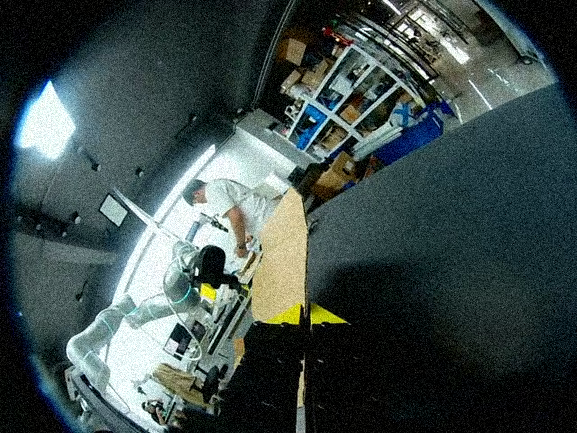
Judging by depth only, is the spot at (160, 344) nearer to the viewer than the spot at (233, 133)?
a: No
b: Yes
b: Yes
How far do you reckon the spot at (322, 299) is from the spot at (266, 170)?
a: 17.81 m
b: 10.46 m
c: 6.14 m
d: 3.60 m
d: 3.60 m
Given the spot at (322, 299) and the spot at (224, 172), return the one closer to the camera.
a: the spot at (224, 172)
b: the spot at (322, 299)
b: the spot at (322, 299)
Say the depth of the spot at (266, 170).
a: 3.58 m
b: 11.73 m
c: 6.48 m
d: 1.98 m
a: 3.58 m
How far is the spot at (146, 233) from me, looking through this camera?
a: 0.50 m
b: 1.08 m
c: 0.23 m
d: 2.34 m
d: 2.34 m
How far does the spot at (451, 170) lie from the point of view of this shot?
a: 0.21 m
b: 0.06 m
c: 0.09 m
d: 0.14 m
a: 0.21 m
